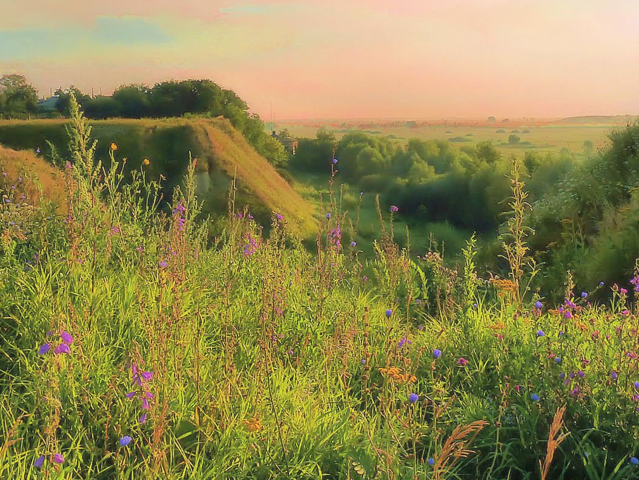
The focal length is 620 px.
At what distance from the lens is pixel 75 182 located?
15.0 feet

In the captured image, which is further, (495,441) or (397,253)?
(397,253)

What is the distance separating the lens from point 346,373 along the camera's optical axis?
3.59 m

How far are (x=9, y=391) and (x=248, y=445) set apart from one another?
138cm

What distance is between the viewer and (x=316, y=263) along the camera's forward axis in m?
5.56

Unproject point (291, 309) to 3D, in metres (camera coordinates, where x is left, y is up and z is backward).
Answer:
(0.23, -0.55, -4.92)

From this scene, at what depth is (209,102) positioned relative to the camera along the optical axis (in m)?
58.5

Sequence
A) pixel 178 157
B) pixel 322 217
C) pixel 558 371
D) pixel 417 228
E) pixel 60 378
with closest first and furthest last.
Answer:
pixel 60 378 < pixel 558 371 < pixel 322 217 < pixel 178 157 < pixel 417 228

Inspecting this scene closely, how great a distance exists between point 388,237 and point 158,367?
3.27 m

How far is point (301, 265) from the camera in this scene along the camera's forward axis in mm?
6335

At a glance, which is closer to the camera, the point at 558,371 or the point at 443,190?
the point at 558,371

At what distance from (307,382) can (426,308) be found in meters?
3.65

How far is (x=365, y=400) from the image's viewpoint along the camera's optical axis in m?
3.84

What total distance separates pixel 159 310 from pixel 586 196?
543 inches

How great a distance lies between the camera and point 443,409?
3199mm

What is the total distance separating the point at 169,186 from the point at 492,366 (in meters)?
30.9

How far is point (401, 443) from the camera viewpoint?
10.4ft

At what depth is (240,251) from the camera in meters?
6.24

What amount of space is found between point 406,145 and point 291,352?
238 feet

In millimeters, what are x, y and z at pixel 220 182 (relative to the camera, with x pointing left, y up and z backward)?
(5231, 3004, -32459)

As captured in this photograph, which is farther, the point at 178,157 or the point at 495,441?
the point at 178,157

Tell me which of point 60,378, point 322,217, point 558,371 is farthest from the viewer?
point 322,217

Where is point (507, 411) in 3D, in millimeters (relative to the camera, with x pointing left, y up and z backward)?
(-1093, -1002, -3644)
